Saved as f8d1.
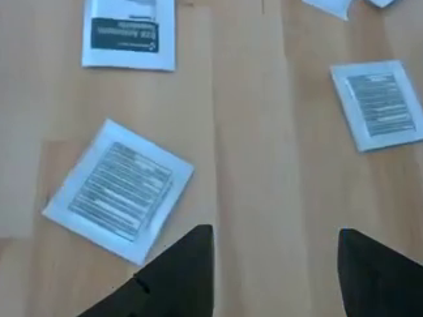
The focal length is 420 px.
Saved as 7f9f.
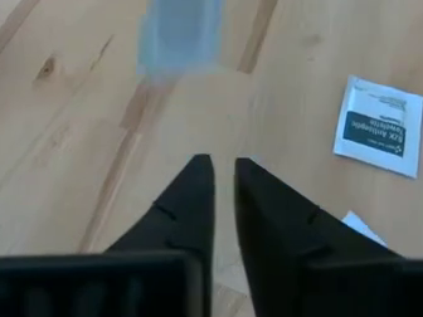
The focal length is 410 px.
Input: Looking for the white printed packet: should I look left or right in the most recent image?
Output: right
